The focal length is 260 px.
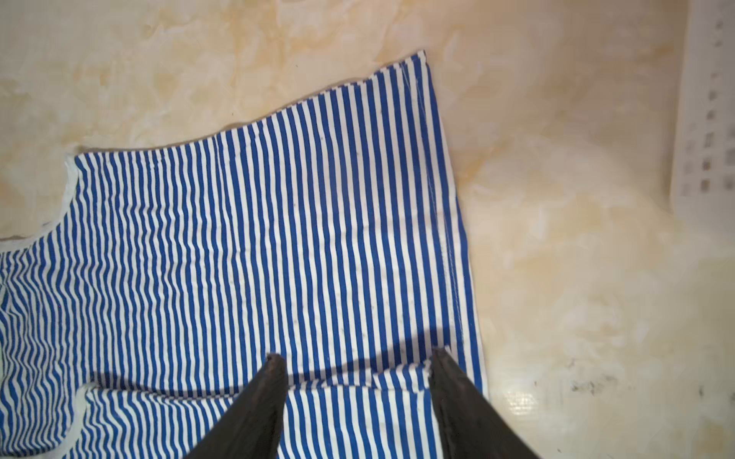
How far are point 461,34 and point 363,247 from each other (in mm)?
159

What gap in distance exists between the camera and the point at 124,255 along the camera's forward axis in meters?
0.244

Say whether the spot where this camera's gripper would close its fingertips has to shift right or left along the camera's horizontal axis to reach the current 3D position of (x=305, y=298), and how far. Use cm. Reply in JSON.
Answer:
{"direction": "left", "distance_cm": 4.0}

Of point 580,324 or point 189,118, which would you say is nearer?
point 580,324

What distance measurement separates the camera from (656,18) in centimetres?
15.7

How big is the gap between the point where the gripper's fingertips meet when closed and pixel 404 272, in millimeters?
101

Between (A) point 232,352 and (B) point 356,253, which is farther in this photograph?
(A) point 232,352

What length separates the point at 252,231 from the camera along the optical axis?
0.704 ft

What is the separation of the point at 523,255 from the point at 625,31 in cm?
14.4

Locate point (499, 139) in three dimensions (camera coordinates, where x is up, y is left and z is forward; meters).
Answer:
(0.051, -0.097, 0.176)

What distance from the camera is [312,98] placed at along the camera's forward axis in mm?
199

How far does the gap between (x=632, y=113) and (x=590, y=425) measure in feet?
0.614

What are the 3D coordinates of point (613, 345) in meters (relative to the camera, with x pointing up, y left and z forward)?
(-0.075, -0.161, 0.162)

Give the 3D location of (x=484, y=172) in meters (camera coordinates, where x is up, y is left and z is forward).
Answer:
(0.030, -0.088, 0.178)

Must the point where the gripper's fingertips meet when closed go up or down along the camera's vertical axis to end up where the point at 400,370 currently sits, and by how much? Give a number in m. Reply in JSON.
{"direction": "down", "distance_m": 0.053}

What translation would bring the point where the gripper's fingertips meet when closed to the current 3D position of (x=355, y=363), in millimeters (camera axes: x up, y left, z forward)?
(-53, 0, 103)

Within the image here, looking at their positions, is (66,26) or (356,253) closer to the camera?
(356,253)

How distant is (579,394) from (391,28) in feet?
0.878

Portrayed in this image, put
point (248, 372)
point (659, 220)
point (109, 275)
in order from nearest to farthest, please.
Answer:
point (659, 220) → point (248, 372) → point (109, 275)

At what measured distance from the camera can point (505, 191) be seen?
0.574 ft

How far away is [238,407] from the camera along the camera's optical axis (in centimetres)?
6.8

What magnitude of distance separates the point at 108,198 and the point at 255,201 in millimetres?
162

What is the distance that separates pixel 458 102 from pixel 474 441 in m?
0.180

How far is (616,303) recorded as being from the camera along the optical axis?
162mm

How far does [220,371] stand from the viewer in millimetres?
222

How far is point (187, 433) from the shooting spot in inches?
8.97

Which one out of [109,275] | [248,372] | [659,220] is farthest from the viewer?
[109,275]
